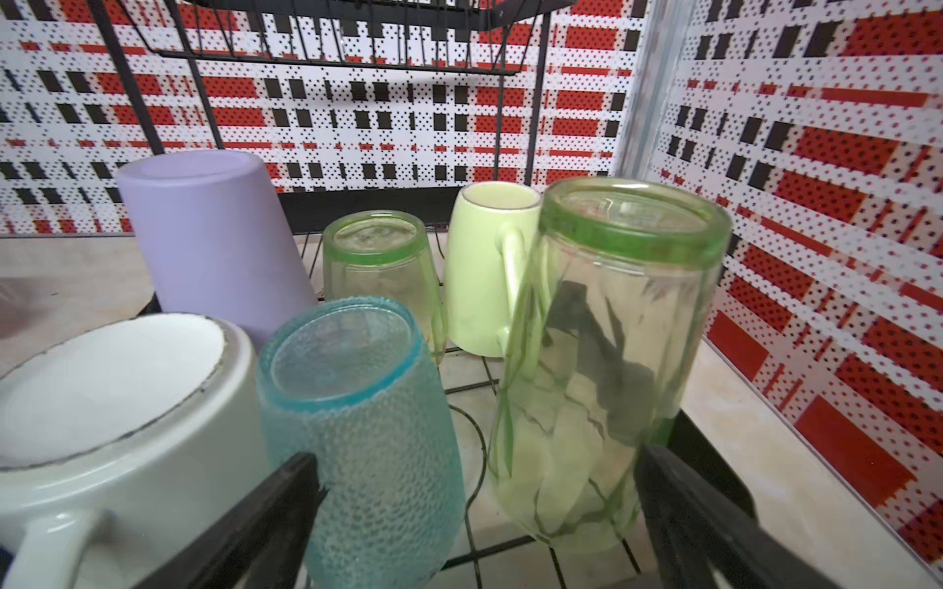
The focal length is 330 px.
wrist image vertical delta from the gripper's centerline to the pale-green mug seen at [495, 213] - 3.5 cm up
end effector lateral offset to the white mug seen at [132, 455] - 10.6 cm to the left
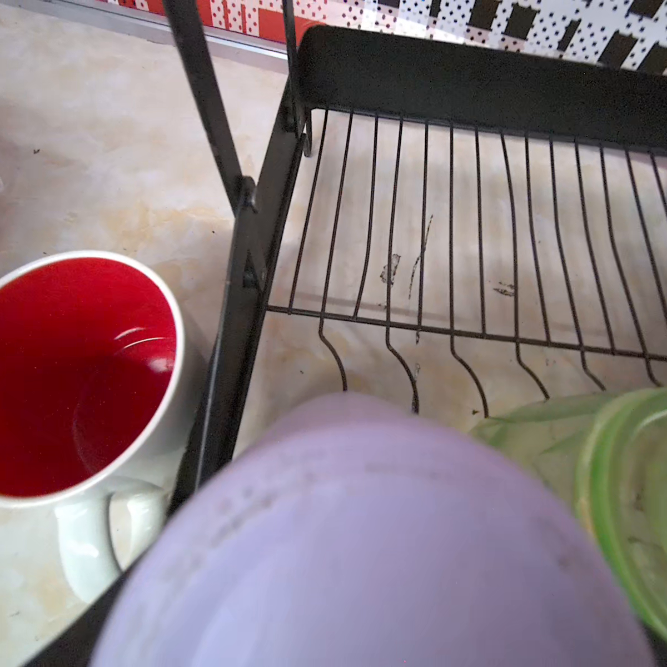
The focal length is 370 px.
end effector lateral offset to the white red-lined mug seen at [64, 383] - 12.8 cm to the left
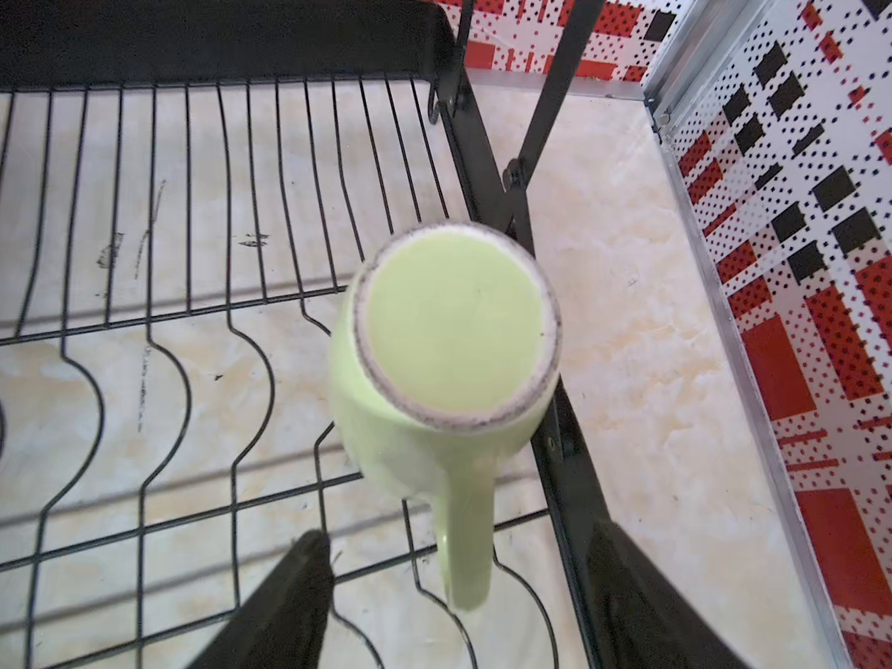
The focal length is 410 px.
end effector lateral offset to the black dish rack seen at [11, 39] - 23.3 cm to the left
